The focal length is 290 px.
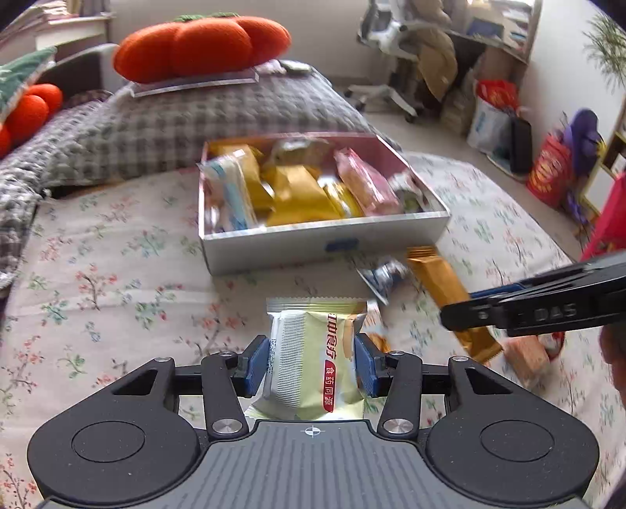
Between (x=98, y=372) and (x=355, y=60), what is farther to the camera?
(x=355, y=60)

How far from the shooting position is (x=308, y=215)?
27.0 centimetres

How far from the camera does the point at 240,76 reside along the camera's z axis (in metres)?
0.435

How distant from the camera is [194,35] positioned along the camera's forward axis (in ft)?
1.076

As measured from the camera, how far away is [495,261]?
1.033ft

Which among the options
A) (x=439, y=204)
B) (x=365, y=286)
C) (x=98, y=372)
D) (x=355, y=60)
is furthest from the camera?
(x=355, y=60)

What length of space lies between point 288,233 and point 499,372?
22.6 cm

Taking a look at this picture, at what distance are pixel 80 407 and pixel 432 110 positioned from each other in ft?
7.536

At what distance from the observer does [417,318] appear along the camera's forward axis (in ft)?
0.808

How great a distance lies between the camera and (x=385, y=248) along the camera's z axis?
0.293 m

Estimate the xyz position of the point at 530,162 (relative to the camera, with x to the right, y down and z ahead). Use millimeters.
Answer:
(1295, -647, 1305)

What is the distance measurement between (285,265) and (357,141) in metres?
0.236

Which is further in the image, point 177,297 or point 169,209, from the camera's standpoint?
point 169,209

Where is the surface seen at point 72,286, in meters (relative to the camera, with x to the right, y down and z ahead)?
(-0.245, 0.016, 0.221)

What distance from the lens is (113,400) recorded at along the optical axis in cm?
6.0

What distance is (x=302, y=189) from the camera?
0.902ft

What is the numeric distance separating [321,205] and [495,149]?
1717mm

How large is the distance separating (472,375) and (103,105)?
68.0 cm

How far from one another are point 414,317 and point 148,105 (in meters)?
0.489

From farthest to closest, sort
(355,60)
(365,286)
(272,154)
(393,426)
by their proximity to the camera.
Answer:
1. (355,60)
2. (272,154)
3. (365,286)
4. (393,426)

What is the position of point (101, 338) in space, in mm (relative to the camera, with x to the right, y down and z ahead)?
(-180, 58, 196)

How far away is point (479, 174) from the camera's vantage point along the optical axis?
0.486 meters

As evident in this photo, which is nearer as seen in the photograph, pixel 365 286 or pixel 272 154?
pixel 365 286
